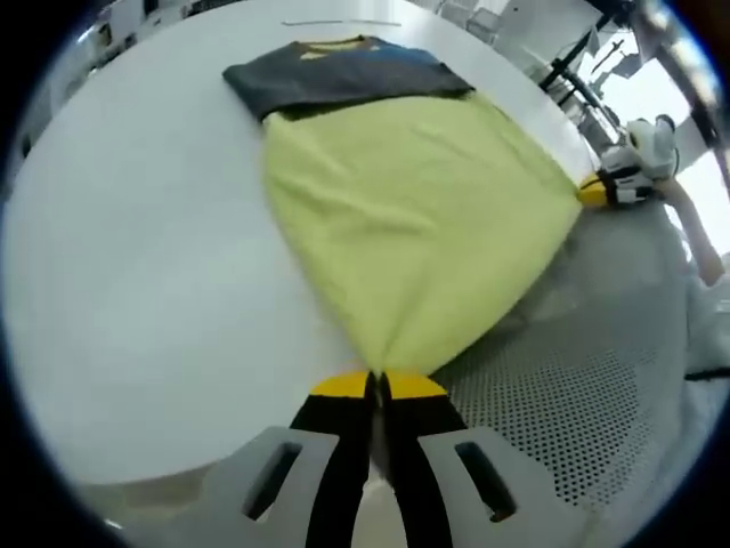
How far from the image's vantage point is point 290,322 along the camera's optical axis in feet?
0.458

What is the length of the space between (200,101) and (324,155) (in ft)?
0.634

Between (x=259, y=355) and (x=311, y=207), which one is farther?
(x=311, y=207)

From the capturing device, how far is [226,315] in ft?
0.426

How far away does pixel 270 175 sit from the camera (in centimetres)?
16.1

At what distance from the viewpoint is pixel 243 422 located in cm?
11.2

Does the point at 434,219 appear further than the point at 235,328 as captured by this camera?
Yes

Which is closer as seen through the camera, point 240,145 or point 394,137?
point 240,145

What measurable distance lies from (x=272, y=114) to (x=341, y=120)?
65 mm

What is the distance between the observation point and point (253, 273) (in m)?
0.142

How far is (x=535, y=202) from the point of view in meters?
0.209

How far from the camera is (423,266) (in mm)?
150

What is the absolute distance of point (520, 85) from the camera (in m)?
0.416

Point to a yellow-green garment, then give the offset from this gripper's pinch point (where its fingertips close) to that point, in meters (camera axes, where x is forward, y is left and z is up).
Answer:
(411, 216), offset (0.042, -0.028, 0.087)

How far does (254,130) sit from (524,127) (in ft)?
1.327

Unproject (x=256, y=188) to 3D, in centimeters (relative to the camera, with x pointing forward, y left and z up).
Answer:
(15.8, 8.9, 5.9)

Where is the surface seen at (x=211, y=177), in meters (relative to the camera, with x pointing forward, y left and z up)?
(0.152, 0.131, 0.073)

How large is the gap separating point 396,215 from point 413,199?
0.023 metres

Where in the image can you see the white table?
[136,263]
